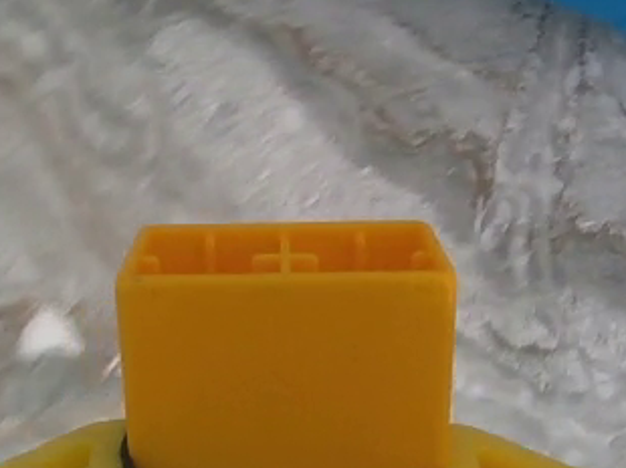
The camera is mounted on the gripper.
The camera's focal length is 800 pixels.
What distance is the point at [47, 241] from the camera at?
28.1 cm.
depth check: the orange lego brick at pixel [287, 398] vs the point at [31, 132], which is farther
The point at [31, 132].
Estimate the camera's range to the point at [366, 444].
8.0 cm.
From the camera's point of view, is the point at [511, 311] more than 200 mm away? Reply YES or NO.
YES.
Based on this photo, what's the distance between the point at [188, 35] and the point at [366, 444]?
25.5 cm.
